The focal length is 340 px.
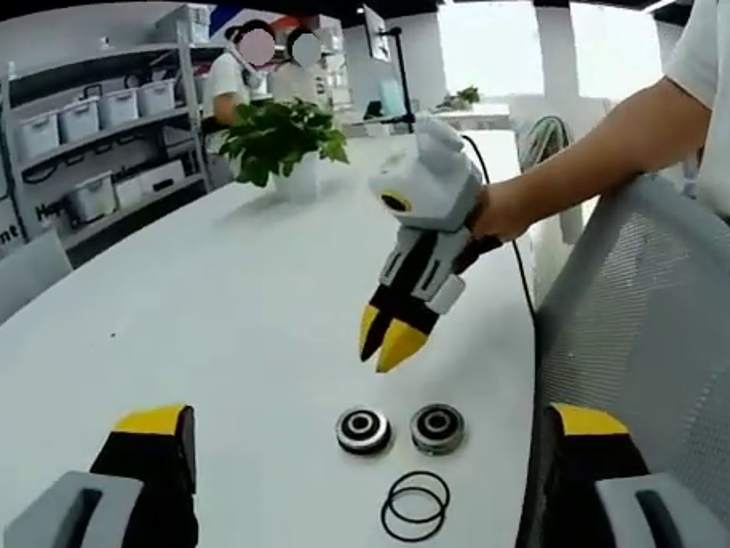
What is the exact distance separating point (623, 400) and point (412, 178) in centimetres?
23.4

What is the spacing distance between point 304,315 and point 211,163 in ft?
8.280

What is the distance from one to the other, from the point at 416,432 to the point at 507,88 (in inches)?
219.22

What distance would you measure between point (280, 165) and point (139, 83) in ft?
8.216

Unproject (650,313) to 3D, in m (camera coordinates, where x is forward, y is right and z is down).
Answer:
(0.187, 0.215, 0.034)

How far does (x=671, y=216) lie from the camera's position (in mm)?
182

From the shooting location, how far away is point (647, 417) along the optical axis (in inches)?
5.93

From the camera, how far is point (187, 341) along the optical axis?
416 millimetres

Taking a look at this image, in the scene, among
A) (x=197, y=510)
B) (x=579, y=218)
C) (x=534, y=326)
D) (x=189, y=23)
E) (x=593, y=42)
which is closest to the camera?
(x=197, y=510)

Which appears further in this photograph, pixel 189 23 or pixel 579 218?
pixel 189 23

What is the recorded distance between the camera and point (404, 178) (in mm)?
241

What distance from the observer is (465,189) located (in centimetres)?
24.8

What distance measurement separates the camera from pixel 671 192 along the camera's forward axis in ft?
0.610

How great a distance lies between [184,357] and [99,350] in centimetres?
19.9

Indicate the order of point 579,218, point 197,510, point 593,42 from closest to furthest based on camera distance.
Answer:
point 197,510, point 579,218, point 593,42

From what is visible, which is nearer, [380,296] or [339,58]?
[380,296]

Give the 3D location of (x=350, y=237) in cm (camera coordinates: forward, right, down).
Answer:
(63.5, -2.7, -6.9)

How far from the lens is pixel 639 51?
3.089 meters

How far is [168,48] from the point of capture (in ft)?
5.948

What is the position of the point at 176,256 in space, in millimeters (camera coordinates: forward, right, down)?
(712, -445, -37)

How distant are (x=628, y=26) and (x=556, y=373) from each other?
6200 millimetres

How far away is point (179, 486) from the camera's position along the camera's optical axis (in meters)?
0.066

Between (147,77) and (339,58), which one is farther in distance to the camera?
(339,58)
